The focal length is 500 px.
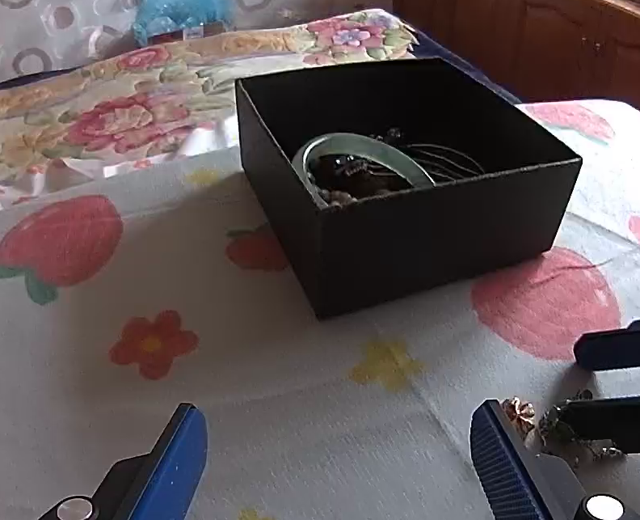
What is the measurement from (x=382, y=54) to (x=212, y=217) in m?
1.116

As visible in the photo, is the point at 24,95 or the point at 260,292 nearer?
the point at 260,292

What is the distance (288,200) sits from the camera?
0.197 meters

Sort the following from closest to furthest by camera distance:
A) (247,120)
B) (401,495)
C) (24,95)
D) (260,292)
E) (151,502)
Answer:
(151,502) → (401,495) → (260,292) → (247,120) → (24,95)

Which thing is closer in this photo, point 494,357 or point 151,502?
point 151,502

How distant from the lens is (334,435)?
0.536 ft

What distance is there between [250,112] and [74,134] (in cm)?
86.5

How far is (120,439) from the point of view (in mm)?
160

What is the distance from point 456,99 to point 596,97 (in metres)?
1.338

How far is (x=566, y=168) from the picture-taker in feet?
0.641

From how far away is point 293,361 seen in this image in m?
0.187

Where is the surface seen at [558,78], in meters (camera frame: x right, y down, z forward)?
(0.768, -0.599, 1.411)

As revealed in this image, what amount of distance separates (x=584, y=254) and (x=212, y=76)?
1.046 metres

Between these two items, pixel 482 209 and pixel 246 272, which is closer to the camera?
pixel 482 209

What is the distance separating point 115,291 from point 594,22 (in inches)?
60.30

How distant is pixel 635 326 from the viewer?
16.3 cm

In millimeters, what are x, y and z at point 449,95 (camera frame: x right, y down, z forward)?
(76, -97, 276)

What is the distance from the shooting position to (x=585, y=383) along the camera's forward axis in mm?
176

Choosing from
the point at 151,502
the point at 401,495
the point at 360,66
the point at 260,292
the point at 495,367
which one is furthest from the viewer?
the point at 360,66

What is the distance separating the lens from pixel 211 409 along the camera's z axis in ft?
0.560

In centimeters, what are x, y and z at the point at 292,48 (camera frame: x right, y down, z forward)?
(-7.5, -55.7, 123.2)

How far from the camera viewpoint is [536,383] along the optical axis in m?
0.177
